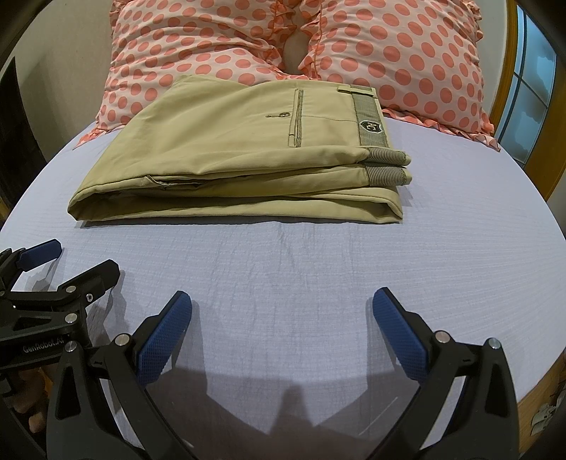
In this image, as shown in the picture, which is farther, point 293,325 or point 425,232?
point 425,232

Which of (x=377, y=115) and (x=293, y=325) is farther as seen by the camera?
(x=377, y=115)

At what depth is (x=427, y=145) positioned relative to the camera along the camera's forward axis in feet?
0.776

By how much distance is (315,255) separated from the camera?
132 mm

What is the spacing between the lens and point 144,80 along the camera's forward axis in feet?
0.919

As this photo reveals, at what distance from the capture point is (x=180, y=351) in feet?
0.310

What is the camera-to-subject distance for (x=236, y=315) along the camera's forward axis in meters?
0.109

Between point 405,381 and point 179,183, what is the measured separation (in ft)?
0.614

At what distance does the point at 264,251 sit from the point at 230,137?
11.5 centimetres

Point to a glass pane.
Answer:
[524, 88]

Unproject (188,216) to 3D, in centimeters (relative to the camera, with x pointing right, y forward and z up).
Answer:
(-7.0, 15.5, 1.1)

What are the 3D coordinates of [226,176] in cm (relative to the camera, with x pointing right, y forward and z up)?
(-3.7, 14.0, 3.7)

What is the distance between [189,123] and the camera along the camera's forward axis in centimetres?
20.5

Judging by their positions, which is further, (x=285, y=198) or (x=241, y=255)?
(x=285, y=198)

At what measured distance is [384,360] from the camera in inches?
3.54

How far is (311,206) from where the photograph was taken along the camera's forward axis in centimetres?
15.0

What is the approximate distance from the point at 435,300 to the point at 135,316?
0.612 feet

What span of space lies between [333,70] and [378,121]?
0.159m
